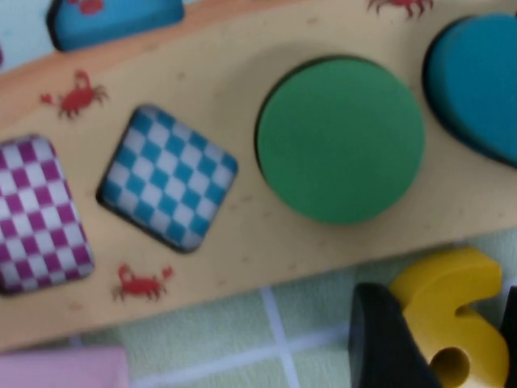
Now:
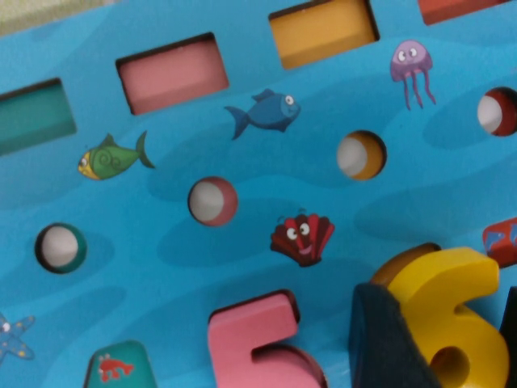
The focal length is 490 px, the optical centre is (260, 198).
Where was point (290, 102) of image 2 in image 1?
out of view
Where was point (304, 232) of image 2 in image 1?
out of view
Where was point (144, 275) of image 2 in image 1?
out of view
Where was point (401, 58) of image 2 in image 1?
out of view
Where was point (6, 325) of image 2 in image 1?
out of view
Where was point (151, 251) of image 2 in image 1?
out of view
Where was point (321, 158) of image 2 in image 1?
out of view
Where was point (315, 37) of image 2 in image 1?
out of view
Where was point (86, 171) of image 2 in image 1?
out of view
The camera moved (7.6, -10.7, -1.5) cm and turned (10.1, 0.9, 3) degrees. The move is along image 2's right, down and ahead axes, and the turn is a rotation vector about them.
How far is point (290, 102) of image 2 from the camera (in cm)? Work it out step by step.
In image 1: out of view, so can't triangulate
Estimated depth ≈ 12.9 cm
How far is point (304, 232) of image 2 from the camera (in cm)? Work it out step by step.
In image 1: out of view, so can't triangulate
Estimated depth ≈ 13.0 cm
